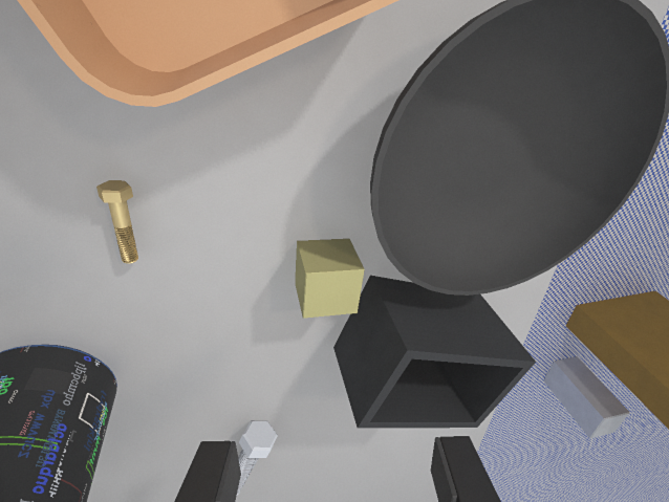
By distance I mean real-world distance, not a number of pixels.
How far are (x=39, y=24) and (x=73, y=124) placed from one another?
63 millimetres

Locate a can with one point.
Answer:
[51,421]

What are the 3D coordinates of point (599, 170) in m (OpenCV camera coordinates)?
(0.149, -0.045, 0.212)

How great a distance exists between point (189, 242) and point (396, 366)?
130 millimetres

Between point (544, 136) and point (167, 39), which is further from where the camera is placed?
point (544, 136)

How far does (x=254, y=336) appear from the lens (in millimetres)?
256

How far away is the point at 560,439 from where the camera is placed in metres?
2.202

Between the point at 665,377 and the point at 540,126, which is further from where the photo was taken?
the point at 665,377

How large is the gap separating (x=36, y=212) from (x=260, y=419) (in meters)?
0.220

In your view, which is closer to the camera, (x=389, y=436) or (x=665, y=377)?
(x=389, y=436)

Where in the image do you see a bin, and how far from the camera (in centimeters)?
[426, 333], 21.5 centimeters

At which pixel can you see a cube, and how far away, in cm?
[327, 277], 19.9 cm

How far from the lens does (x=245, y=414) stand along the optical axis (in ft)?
0.991

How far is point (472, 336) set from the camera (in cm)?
23.0

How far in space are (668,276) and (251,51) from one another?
6.365ft

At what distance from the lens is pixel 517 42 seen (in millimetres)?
173

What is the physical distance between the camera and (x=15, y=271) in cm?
19.2

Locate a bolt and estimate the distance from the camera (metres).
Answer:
(120, 216), 0.178 metres

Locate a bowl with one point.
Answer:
(519, 140)

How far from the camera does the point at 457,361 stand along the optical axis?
8.39 inches

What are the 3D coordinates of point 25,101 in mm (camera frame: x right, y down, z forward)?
(-125, -60, 152)

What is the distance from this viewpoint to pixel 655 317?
1.413 m
